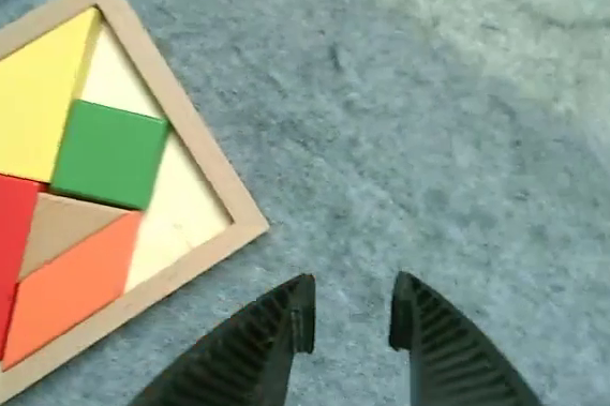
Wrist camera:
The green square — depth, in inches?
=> 7.3
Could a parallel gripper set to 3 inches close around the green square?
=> yes
